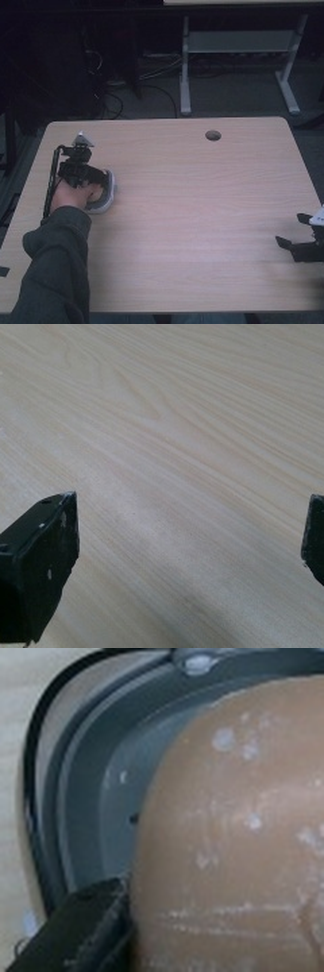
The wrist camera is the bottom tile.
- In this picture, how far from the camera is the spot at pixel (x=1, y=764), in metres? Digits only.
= 0.180
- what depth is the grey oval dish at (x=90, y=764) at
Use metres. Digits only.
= 0.143
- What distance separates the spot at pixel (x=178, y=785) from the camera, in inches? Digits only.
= 3.4
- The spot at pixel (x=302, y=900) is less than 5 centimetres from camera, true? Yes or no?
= No
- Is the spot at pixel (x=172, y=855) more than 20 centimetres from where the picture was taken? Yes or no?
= No
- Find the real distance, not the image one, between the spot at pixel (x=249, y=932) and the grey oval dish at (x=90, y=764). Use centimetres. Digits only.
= 7.5
